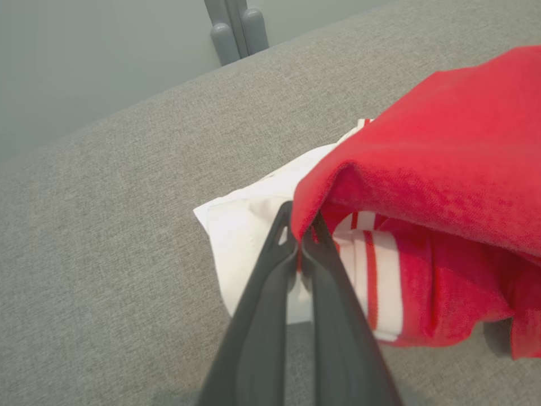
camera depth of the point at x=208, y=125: 229 millimetres
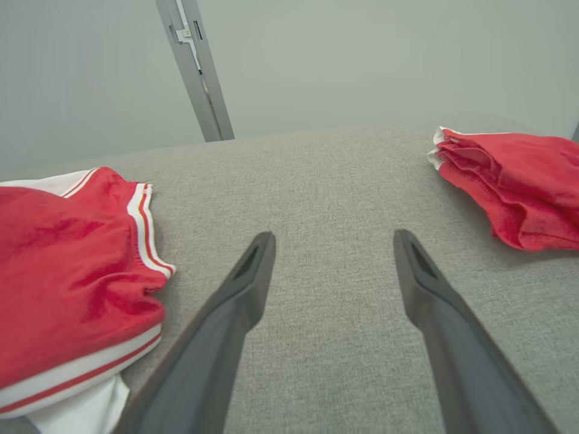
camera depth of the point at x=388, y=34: 622 millimetres
